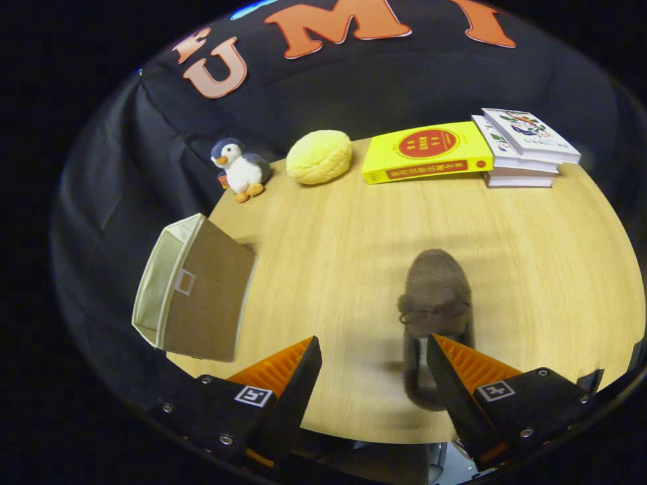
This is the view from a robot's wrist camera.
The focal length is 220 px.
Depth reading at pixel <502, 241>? approximately 26.3 cm
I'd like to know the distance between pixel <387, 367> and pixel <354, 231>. approximately 27.2 cm
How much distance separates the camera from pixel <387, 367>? approximately 24.5 cm
